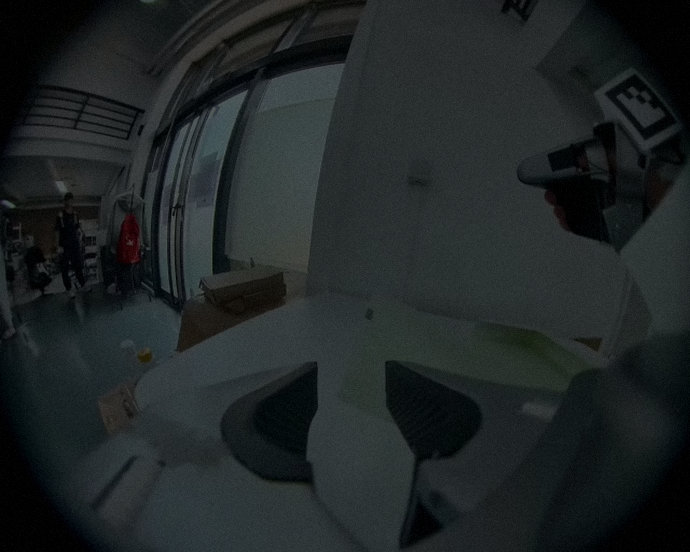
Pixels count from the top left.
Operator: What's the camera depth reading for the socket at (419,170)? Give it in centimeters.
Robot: Roughly 49.3 centimetres.
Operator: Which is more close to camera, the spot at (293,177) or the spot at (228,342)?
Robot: Pretty sure it's the spot at (228,342).
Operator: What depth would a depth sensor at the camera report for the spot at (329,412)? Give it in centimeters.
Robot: The depth is 16.6 centimetres.
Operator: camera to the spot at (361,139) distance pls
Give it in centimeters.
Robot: Close to 52.7 centimetres.
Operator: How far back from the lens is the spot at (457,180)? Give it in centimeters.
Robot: About 49.2 centimetres.
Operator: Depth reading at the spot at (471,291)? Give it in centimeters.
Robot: Looks like 54.6 centimetres.
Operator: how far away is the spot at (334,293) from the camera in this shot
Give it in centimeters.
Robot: 63.9 centimetres.
